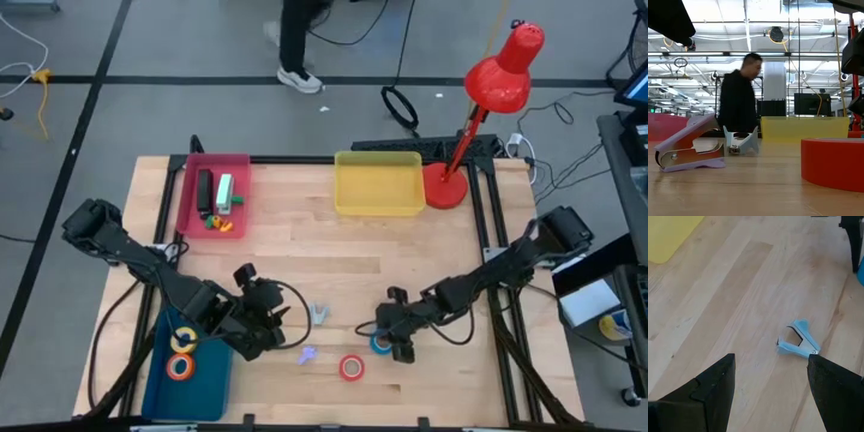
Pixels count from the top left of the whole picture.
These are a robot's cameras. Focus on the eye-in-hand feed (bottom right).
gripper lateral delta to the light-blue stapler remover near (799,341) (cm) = right: 5.5
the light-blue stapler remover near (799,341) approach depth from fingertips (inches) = 6.0
